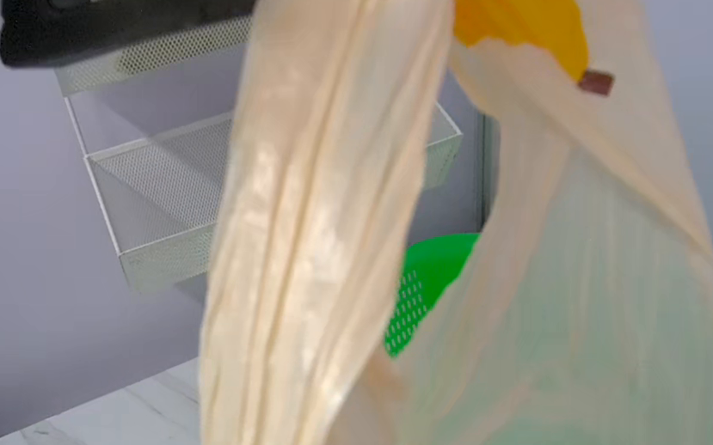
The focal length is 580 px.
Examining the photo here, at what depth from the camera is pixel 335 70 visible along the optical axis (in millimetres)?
88

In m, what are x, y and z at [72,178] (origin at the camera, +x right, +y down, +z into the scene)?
(-0.281, -0.041, 0.545)

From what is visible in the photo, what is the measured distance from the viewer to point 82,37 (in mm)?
132

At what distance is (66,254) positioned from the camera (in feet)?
1.851

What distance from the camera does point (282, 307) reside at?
0.083 meters

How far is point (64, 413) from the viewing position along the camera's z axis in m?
0.553

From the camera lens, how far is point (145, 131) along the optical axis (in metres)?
0.553

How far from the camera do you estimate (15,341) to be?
565 millimetres

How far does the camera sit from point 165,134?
1.833 feet

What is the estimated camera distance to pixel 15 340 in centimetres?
56.5
